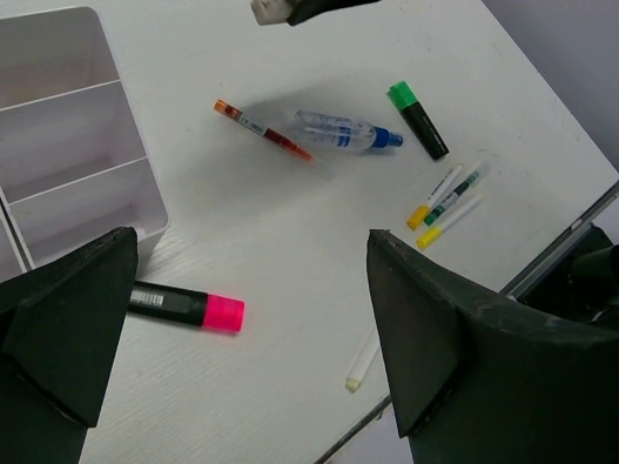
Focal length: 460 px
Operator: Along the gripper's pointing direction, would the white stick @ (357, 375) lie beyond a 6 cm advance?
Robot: no
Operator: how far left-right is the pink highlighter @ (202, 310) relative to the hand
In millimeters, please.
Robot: left: 46 mm
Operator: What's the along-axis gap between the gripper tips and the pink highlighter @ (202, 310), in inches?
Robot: 3 in
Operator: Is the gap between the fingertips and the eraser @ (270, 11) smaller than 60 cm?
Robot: yes
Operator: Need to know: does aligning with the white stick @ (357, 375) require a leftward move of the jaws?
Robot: no
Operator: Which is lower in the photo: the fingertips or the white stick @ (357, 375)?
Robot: the white stick @ (357, 375)
